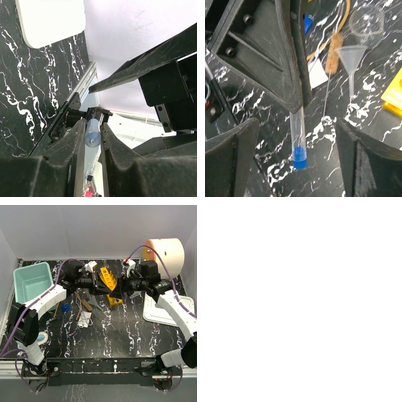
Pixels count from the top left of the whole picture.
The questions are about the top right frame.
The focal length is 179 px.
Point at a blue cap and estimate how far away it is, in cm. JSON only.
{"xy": [299, 163], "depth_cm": 16.3}
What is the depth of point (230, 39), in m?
0.137
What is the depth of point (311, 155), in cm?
38.6
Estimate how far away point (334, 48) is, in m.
0.375
